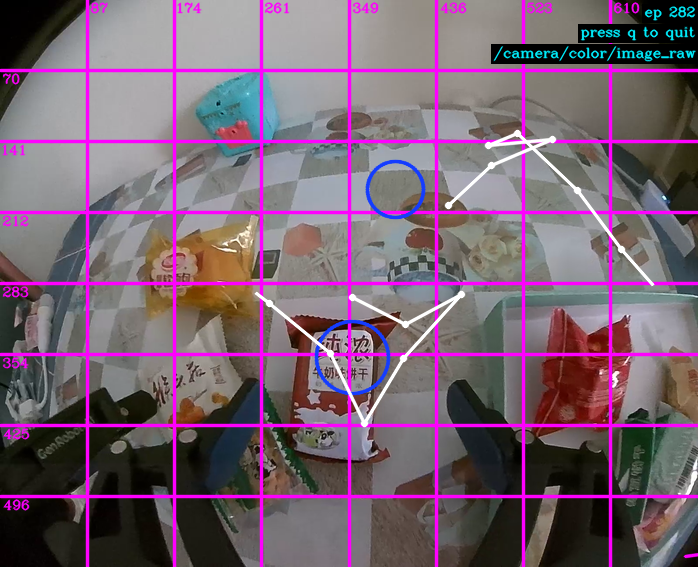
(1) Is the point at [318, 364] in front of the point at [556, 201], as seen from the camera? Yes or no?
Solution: yes
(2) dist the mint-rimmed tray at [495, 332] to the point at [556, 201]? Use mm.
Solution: 171 millimeters
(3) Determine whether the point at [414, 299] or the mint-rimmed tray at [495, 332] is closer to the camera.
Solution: the mint-rimmed tray at [495, 332]
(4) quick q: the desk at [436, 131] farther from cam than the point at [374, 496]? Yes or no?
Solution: yes
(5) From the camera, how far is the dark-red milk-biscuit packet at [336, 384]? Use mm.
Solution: 128 millimeters
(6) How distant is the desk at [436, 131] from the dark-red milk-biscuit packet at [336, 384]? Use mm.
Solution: 279 millimeters
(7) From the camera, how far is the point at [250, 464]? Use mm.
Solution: 110 millimeters
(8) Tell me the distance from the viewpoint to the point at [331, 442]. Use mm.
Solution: 116 millimeters
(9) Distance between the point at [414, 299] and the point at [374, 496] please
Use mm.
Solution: 121 millimeters
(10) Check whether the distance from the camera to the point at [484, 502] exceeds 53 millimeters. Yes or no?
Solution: yes
